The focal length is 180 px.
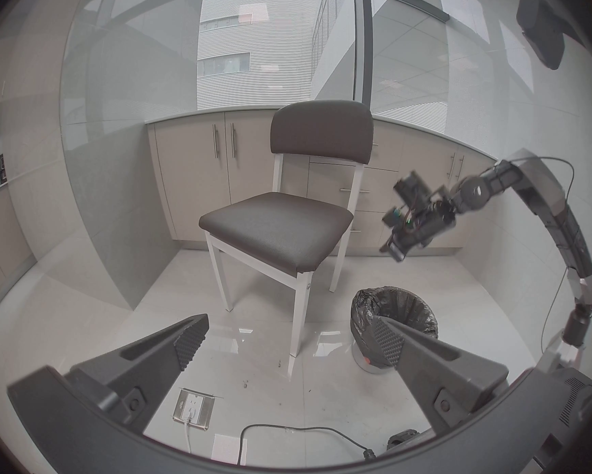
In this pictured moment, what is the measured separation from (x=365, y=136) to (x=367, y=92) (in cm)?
81.3

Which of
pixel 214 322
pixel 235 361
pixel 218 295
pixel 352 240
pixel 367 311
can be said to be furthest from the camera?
pixel 352 240

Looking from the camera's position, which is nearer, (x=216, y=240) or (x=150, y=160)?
(x=216, y=240)

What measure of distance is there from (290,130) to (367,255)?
88.4 centimetres

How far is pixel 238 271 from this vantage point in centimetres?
92.5

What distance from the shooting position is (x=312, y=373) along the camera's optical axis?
51.3cm

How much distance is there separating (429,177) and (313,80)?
948 mm

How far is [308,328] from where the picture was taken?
26.62 inches

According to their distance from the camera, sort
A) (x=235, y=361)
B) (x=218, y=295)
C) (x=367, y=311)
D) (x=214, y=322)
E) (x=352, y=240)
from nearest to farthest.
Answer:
(x=367, y=311), (x=235, y=361), (x=214, y=322), (x=218, y=295), (x=352, y=240)

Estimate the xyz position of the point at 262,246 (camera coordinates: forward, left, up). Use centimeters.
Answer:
(37.2, 7.2, -2.1)

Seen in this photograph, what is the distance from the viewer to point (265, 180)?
0.79 m

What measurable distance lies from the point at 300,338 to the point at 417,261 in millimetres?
1034

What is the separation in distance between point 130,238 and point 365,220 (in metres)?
1.16

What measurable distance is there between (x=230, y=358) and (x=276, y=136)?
33.42 inches

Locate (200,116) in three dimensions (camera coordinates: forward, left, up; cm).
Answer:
(59.8, 40.9, 52.1)

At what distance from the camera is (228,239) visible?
1.365 ft

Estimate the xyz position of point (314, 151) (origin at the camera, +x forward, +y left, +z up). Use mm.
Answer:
(580, -68, 301)

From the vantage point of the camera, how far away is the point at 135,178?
58.2cm

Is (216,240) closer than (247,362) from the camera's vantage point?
Yes

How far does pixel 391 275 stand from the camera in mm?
967

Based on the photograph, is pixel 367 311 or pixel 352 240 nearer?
pixel 367 311

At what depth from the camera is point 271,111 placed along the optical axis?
24.64 inches

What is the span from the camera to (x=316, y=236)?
410 millimetres
